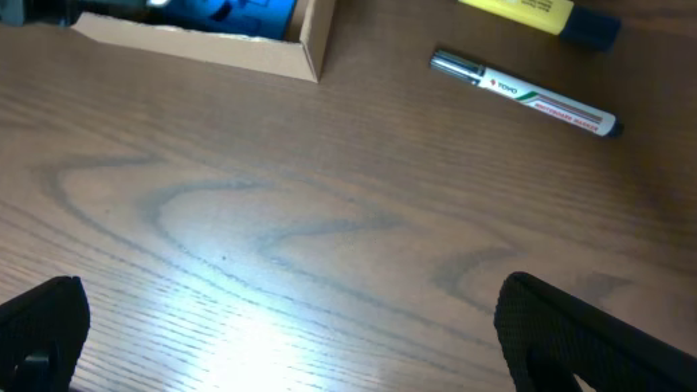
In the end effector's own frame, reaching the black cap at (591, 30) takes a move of 21.0 cm right, 2.1 cm up and 23.8 cm forward.
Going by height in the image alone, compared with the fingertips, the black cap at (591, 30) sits higher.
